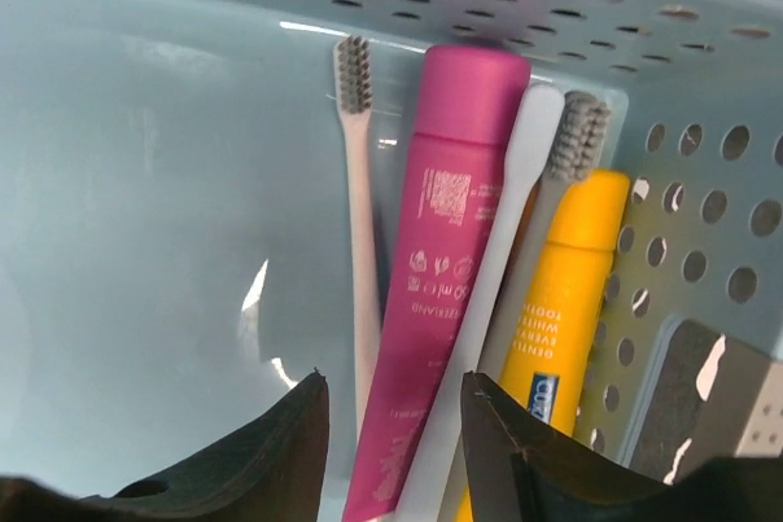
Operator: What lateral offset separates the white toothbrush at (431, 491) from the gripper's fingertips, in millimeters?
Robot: 17 mm to the right, roughly.
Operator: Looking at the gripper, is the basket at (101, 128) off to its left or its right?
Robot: For the basket at (101, 128), it's left.
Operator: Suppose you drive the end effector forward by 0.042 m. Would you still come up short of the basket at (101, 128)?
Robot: Yes.
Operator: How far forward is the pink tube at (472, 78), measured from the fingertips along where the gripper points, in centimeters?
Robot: 4.9 cm from the fingertips.
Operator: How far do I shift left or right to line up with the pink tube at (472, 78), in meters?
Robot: I'd say 0.026 m to the right.
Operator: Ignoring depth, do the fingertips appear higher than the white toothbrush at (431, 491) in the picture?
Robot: Yes.
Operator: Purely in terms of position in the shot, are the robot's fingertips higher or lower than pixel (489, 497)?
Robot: The robot's fingertips are higher in the shot.
